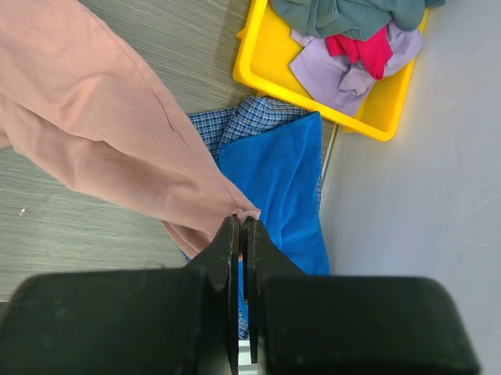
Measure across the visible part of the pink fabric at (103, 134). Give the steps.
True size ~ 12.5 cm
Opposite edges: (62, 181), (157, 76)
Size in pixels = sqrt((157 - 62)**2 + (181 - 76)**2) = 142 px
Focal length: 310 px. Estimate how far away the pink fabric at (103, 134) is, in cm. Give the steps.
Depth = focal length * true size / size in pixels = 310 * 12.5 / 142 = 27.3 cm
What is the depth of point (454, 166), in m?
0.35
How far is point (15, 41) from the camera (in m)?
0.24
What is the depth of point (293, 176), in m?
0.36
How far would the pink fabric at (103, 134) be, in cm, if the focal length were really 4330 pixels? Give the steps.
Depth = focal length * true size / size in pixels = 4330 * 12.5 / 142 = 381.2 cm
